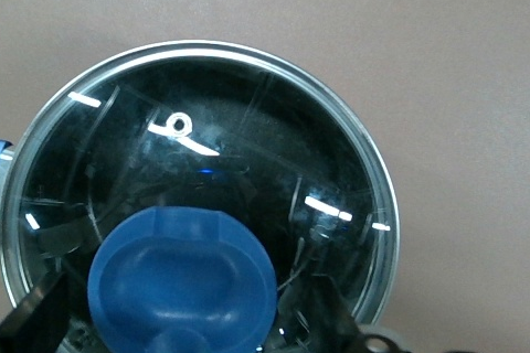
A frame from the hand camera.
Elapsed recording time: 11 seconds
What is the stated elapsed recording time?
11 seconds
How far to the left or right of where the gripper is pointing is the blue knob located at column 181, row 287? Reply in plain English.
0.1cm to the left.
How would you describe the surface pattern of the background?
The background is plain and has no distinct pattern.
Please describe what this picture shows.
The picture shows a round, transparent lid with a metal rim and a blue handle, viewed from above against a plain brownish surface, with dark gripper parts at the lower edge.
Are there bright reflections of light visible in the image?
Yes, there are.
